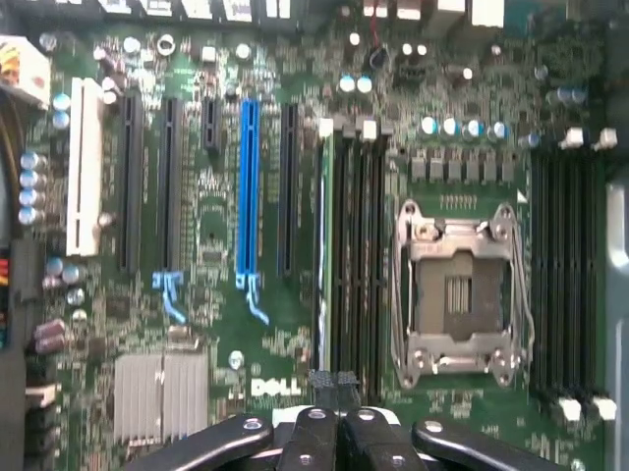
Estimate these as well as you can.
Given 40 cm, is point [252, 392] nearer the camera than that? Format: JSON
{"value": true}
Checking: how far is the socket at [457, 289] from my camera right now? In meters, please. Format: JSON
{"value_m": 0.214}
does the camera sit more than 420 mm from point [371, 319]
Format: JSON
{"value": false}
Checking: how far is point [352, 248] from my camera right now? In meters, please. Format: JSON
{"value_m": 0.208}
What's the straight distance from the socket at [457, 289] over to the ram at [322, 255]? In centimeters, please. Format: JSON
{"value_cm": 7.9}
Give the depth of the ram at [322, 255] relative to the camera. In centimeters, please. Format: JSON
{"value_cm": 19.9}
